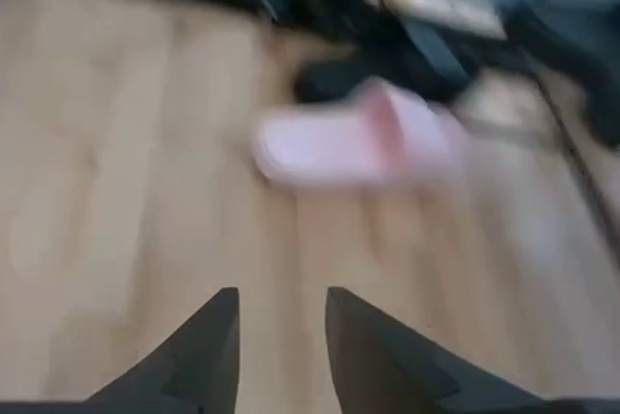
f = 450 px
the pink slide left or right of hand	right
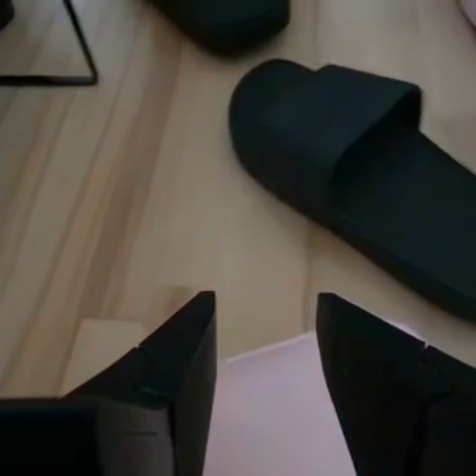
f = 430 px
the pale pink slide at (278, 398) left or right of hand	right
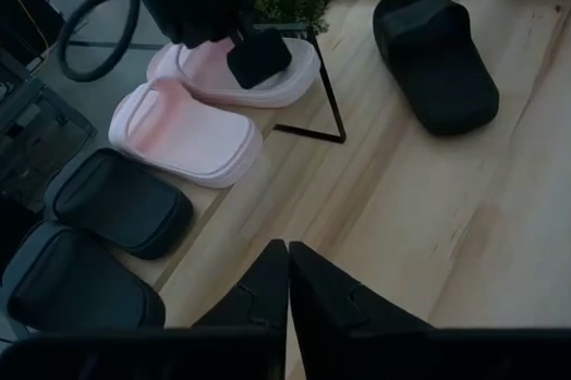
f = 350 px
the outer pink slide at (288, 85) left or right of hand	right
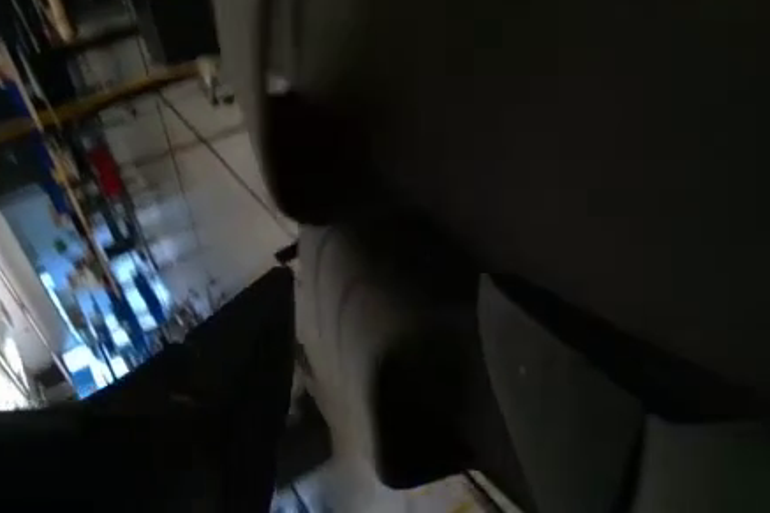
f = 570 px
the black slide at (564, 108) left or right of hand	right
